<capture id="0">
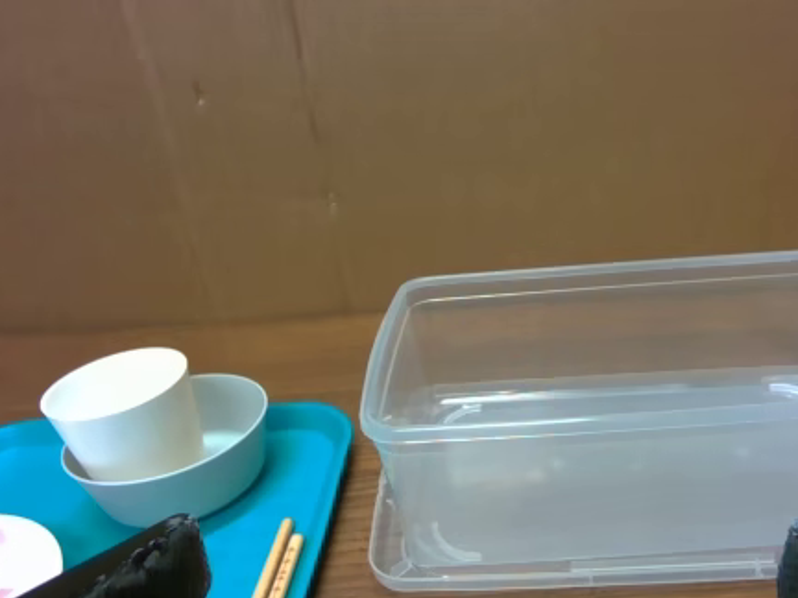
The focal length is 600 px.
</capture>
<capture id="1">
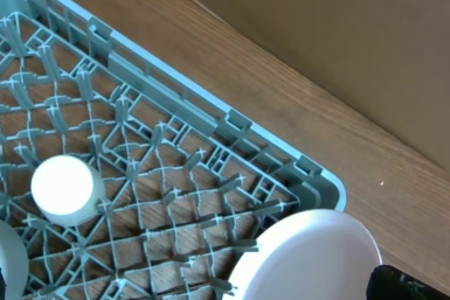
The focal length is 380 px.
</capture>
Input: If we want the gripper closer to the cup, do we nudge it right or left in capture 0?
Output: left
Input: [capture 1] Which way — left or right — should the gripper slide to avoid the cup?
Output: right
